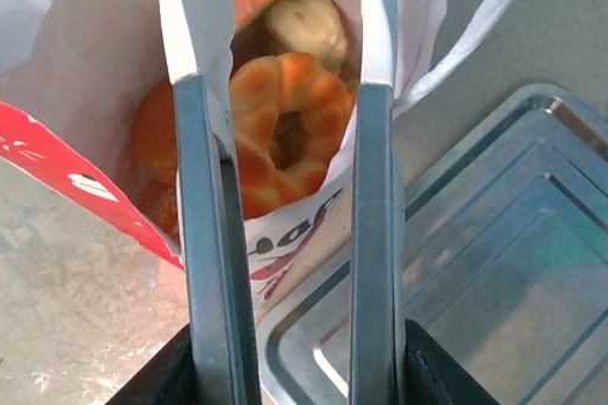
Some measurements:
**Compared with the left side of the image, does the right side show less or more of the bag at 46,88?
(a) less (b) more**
a

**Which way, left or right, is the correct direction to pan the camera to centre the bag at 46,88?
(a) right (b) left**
b

